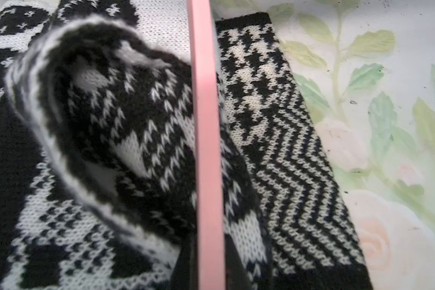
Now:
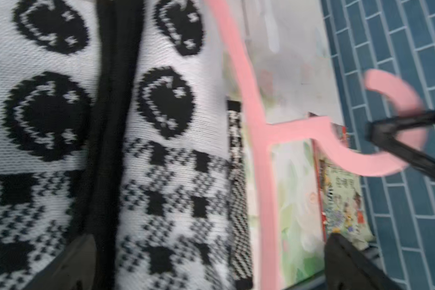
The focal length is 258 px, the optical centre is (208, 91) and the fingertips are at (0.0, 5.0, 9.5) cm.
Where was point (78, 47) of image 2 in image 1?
[28, 27]
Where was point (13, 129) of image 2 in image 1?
out of view
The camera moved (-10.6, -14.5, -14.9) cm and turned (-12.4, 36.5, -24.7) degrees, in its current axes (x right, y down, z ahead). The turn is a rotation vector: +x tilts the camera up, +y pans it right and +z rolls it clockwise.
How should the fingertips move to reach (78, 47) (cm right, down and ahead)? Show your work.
Match in image 1: (28, 27)
Lens distortion: small
With the camera's turn undone = (28, 27) rotated by (12.4, -36.5, 24.7) degrees = (-488, -492)
Shift in x = -488 - 78 = -566 px
Pixels from centre = -488 - 208 = -696 px
Depth = (focal length × move right - pixels from centre × move ahead) / shift = (258 × (-10.6) - (-696) × (-14.9)) / (-566) = (-2734.8 - 10370.4) / (-566) = -13105.2 / (-566) = 23.2 cm
Right of the camera ≈ -11.8 cm
Down from the camera ≈ -3.8 cm
Offset = (right, down, depth) - fingertips = (-11.8, -3.8, 23.2) - (0.0, 5.0, 9.5) = (-11.8, -8.8, 13.7) cm
Is that point where the fingertips would close? no
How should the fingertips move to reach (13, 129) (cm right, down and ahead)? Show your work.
Match in image 1: out of view, so can't triangulate
Estimated depth ≈ 18.5 cm
Right of the camera ≈ -14.1 cm
Down from the camera ≈ 2.5 cm
Offset = (right, down, depth) - fingertips = (-14.1, 2.5, 18.5) - (0.0, 5.0, 9.5) = (-14.1, -2.5, 9.0) cm
Is that point where the fingertips would close? no
